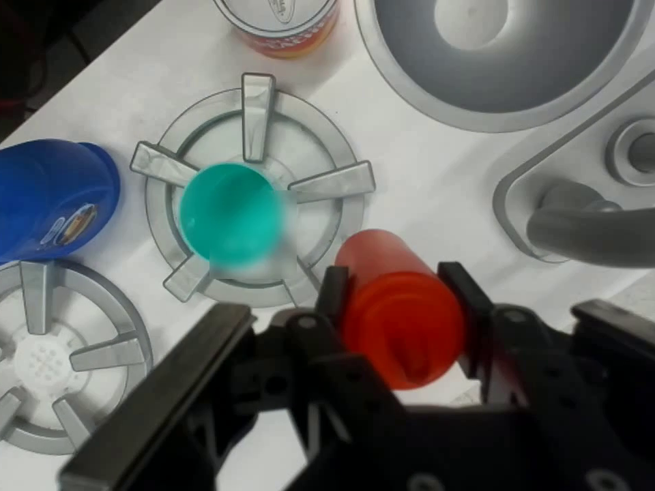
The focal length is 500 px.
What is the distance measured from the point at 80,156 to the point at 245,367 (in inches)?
7.70

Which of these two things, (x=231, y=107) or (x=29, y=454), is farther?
(x=29, y=454)

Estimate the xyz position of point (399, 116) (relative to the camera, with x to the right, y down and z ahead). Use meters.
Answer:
(0.041, -0.075, 0.292)

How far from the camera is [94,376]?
316mm

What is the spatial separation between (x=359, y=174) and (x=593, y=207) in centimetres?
11.5

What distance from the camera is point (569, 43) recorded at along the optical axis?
0.990ft

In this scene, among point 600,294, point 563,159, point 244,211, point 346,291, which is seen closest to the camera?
point 346,291

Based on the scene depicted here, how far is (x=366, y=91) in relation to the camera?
0.290 metres

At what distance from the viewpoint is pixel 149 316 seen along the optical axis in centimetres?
31.5

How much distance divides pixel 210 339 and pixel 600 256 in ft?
0.434

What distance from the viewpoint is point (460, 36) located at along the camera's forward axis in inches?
13.25

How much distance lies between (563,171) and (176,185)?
0.214 metres

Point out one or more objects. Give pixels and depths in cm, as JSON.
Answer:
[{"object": "red bottle", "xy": [406, 333], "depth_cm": 14.1}, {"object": "sink", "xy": [540, 74], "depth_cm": 30.5}, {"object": "burner", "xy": [334, 182], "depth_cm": 27.5}, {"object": "faucet", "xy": [642, 239], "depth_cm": 15.8}]

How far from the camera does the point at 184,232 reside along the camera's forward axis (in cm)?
22.5

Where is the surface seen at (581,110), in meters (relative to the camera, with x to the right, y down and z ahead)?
(0.144, -0.076, 0.290)

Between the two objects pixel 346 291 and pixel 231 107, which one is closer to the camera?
pixel 346 291

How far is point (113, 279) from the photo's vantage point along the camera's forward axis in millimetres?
312

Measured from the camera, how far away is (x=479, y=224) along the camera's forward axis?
0.301 metres
